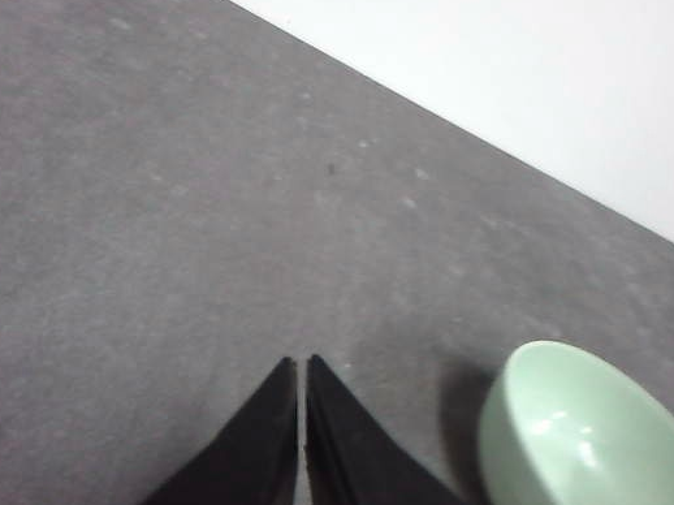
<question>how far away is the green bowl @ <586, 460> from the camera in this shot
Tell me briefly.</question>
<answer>The green bowl @ <586, 460> sits about 328 mm away.</answer>
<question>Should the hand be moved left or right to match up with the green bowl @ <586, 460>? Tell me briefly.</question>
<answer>Pretty sure it's right.</answer>
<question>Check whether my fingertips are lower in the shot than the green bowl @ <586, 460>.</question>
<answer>No.</answer>
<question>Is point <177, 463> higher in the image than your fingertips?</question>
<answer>No.</answer>
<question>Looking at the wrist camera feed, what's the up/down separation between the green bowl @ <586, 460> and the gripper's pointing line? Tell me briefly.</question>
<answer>A correction of 162 mm down.</answer>
